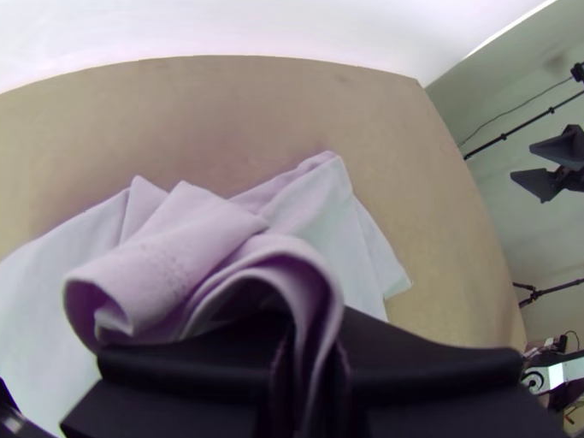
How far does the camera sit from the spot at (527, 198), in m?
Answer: 1.379 m
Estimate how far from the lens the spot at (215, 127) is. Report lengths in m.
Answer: 0.299 m
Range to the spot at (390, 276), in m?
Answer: 0.346 m
